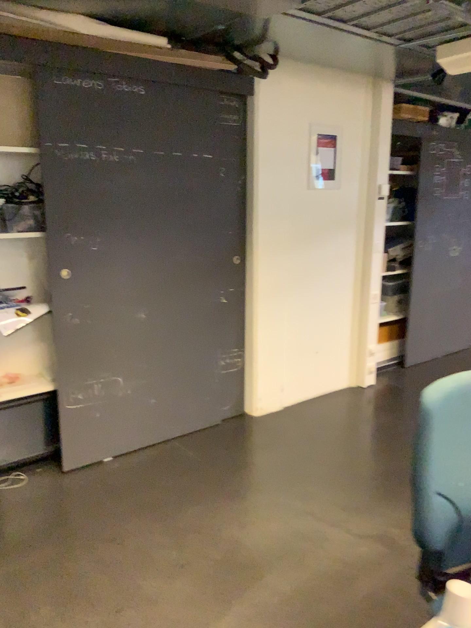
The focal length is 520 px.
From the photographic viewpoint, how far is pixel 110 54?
249 cm

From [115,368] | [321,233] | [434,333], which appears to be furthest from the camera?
[434,333]

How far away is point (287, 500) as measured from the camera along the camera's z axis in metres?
2.53

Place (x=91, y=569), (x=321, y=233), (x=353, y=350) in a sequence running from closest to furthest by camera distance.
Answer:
(x=91, y=569) → (x=321, y=233) → (x=353, y=350)

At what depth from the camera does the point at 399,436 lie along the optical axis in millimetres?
3178

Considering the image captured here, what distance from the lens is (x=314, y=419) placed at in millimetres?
3475

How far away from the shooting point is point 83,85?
2.50 m

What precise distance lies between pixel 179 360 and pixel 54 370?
73 centimetres

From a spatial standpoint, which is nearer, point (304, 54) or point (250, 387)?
point (304, 54)

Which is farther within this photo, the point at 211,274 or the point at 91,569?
the point at 211,274

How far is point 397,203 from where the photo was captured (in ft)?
14.9

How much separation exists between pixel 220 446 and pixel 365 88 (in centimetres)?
261

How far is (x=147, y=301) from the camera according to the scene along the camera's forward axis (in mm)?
2918

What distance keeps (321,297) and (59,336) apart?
1.87 m

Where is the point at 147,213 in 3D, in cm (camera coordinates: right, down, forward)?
(-48, -53, 283)

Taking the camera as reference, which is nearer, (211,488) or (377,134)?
(211,488)

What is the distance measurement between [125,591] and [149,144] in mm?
2083

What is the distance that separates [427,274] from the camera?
4605 millimetres

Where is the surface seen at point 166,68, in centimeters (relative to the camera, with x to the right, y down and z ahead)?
(-36, -125, 270)

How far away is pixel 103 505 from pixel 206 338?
44.8 inches

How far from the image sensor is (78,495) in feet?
8.44

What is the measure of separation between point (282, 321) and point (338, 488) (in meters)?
1.24

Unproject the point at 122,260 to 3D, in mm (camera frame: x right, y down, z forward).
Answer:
(-605, -277, 2791)
